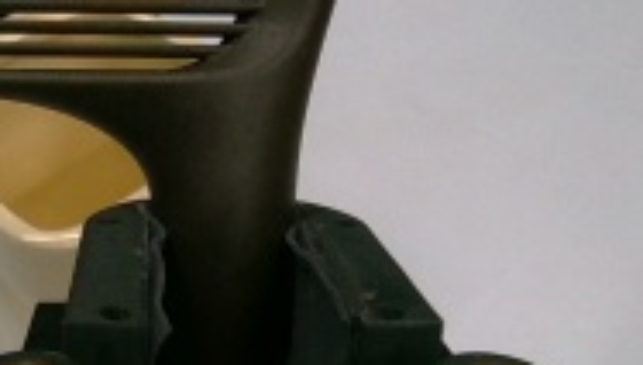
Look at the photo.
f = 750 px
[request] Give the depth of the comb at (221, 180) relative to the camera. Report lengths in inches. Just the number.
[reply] 3.8
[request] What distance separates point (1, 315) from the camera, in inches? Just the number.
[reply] 8.1
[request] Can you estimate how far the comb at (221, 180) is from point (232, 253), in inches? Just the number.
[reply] 0.4
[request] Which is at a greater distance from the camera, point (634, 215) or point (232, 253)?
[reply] point (634, 215)
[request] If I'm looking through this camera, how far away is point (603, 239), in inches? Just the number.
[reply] 13.0
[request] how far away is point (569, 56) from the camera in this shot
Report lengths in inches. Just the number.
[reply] 16.5
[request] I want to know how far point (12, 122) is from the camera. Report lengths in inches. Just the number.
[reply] 8.8
